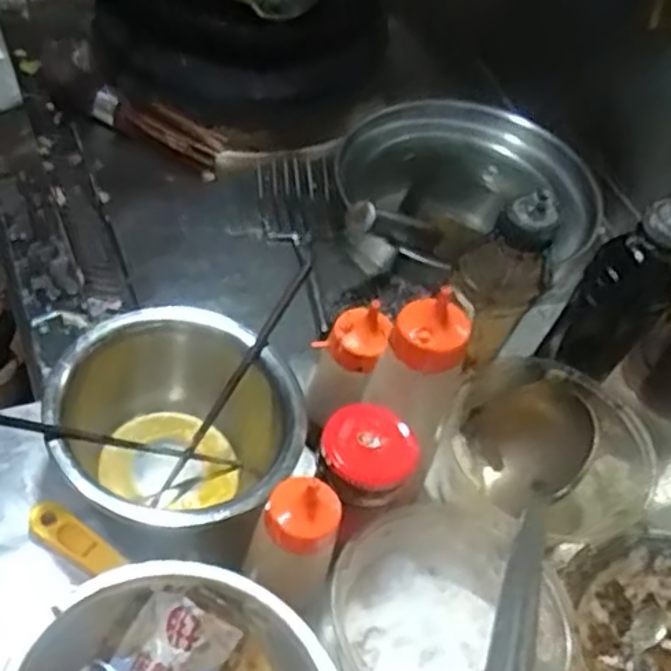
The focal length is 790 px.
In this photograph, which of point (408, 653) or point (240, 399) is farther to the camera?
point (240, 399)

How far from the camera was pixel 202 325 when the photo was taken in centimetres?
64.0

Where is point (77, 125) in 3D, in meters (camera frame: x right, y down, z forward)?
(-0.345, -0.275, 1.053)

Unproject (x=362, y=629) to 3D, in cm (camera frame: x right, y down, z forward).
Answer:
(1.9, 21.7, 57.5)

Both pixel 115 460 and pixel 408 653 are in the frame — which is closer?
pixel 408 653

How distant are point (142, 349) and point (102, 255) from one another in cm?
34.2

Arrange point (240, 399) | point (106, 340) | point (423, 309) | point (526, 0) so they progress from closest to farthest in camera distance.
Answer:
point (423, 309) < point (106, 340) < point (240, 399) < point (526, 0)

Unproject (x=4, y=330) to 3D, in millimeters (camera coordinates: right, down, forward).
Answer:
(-666, -15, 1518)

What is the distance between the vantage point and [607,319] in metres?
0.684

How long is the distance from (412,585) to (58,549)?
27.8 centimetres

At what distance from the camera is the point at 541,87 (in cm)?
130.9

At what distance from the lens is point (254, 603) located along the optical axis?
51.7 cm

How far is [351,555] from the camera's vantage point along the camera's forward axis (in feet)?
1.842

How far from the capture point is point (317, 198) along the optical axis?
3.452ft

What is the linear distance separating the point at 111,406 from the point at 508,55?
91.1cm

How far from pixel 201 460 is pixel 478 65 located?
897 millimetres

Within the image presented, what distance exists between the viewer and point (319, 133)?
119.5cm

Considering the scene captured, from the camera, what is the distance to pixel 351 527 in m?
0.554

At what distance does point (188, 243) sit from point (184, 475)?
15.23 inches

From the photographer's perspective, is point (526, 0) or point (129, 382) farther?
point (526, 0)

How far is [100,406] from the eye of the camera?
0.641m

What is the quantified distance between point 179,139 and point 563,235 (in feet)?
1.574

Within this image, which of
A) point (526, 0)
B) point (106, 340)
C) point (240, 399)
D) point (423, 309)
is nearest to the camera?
point (423, 309)
